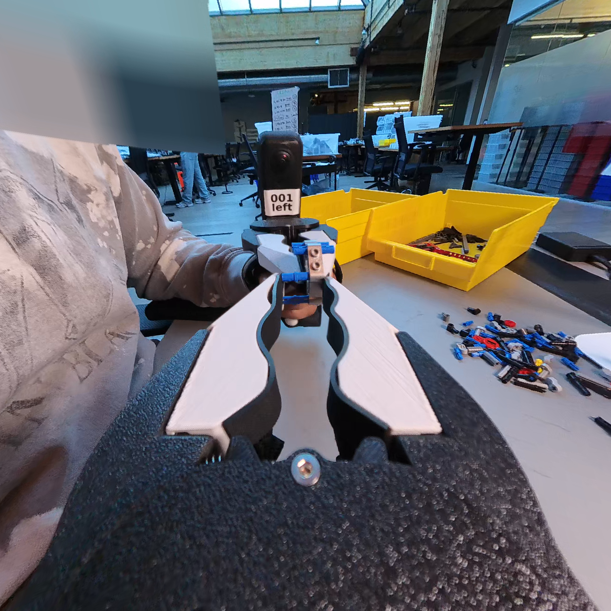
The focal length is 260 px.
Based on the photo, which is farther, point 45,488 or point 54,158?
point 54,158

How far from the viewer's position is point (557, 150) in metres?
3.954

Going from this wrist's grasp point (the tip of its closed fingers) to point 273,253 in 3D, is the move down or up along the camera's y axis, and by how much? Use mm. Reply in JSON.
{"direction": "up", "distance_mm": 25}

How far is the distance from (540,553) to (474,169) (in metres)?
3.819

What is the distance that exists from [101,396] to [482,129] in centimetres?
365.5

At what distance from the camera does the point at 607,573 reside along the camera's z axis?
0.474ft

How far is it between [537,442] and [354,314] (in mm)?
225

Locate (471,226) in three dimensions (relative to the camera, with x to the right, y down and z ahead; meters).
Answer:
(0.393, -0.186, 0.606)

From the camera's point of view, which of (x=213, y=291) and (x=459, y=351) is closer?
(x=459, y=351)

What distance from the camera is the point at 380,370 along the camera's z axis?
79 millimetres

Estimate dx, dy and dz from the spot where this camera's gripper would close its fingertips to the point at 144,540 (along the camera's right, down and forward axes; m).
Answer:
(-0.027, 0.054, -0.110)

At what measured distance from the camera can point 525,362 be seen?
267 millimetres

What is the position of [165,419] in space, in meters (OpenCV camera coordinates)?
(-0.036, 0.029, 0.065)

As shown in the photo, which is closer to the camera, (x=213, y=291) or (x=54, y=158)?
(x=54, y=158)

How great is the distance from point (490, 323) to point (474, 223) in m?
0.376

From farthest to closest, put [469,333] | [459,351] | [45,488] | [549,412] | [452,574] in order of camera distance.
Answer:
[469,333] > [459,351] > [549,412] > [45,488] > [452,574]

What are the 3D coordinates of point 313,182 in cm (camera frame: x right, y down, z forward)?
(9.3, -141.8, 294.8)

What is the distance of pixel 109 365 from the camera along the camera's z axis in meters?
0.231

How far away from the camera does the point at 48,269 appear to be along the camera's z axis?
0.564 ft

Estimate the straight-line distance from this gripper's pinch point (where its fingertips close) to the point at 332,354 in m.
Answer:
0.175

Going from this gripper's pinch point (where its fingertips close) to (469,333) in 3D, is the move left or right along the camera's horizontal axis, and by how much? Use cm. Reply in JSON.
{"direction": "right", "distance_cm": 20.3}

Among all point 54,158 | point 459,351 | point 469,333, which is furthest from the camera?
point 469,333

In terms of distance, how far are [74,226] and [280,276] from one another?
0.194 metres

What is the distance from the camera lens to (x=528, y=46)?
4.233m

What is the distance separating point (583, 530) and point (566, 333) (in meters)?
0.240

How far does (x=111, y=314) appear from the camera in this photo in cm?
23.7

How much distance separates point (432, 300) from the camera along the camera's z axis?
0.396 m
